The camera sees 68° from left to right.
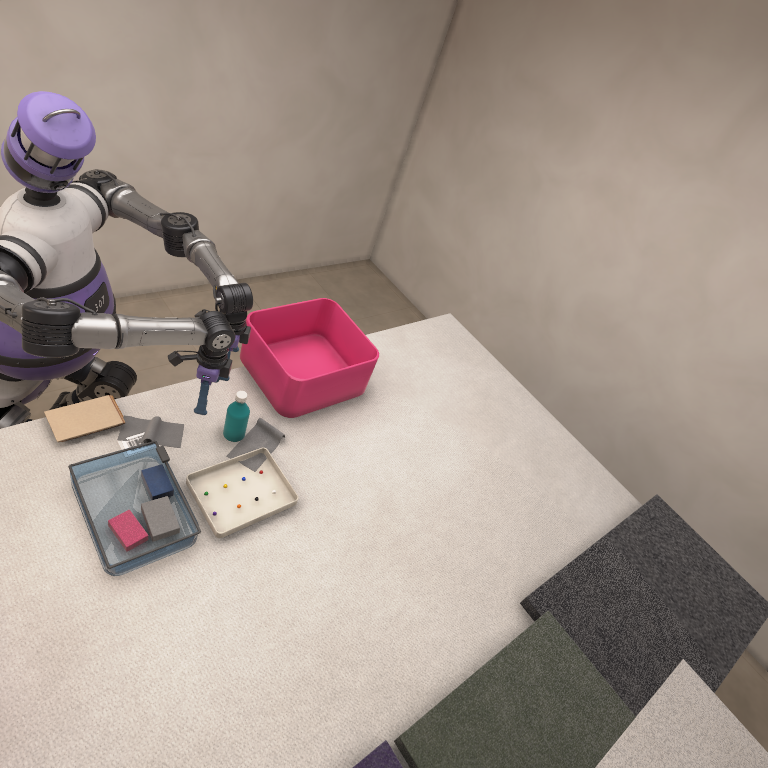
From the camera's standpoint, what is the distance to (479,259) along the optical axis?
3.037 metres

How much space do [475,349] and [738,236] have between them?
1.046 meters

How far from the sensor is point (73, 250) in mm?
1412

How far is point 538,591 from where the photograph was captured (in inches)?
56.50

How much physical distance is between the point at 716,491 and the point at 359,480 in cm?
169.9

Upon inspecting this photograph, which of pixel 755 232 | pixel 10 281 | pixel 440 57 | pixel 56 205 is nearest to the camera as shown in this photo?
pixel 10 281

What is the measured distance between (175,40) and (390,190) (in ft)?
4.979

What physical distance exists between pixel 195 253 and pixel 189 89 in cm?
123.9

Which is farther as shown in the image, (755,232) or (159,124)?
(159,124)

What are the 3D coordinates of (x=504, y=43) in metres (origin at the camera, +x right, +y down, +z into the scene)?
(0.554, -1.566, 2.607)

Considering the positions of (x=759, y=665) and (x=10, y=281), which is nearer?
(x=10, y=281)

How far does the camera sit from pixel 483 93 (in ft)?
9.052

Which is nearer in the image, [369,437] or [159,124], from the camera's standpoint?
[369,437]

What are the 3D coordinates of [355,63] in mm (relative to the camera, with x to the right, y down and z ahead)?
(-133, -1495, 2645)

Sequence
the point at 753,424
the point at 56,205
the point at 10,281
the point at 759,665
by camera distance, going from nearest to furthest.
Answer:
the point at 10,281
the point at 56,205
the point at 753,424
the point at 759,665

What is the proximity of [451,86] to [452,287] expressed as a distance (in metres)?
1.027

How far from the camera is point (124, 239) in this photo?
2.576 metres

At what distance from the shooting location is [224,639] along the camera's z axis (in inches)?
45.84

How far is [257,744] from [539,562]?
841mm

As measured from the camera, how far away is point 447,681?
1.244 m

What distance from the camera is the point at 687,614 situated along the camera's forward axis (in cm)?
152.9

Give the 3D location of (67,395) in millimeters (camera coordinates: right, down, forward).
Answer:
(-1182, 43, 2117)

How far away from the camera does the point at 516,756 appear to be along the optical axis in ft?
3.752
